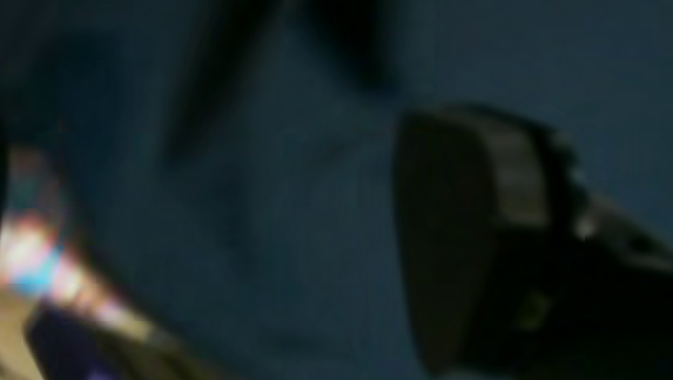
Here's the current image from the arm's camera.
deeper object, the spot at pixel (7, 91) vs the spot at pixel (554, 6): The spot at pixel (554, 6).
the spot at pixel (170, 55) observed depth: 0.19 m.
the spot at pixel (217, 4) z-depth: 0.19 m.
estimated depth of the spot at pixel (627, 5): 0.34 m.
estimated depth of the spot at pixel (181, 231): 0.22 m.
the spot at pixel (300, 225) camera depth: 0.25 m.
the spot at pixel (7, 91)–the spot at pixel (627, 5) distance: 0.29 m.
